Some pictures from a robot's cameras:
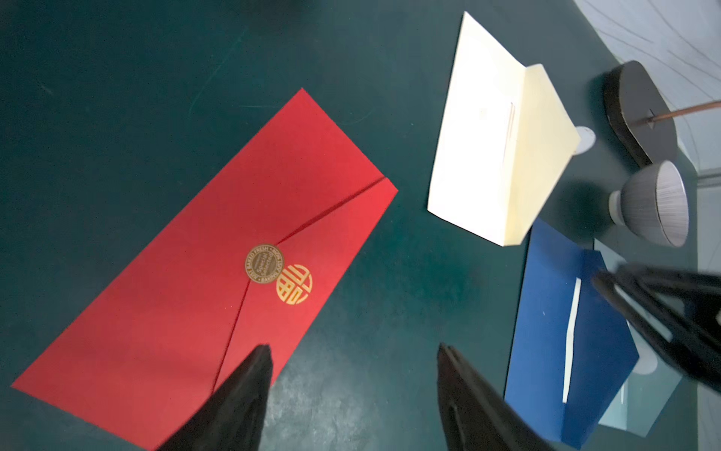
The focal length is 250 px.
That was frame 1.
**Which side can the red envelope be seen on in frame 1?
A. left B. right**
A. left

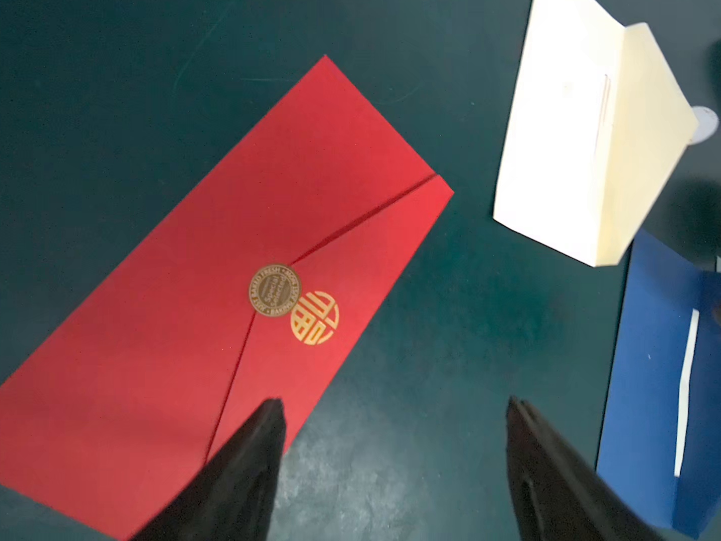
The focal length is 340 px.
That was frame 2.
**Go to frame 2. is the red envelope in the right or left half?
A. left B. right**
A. left

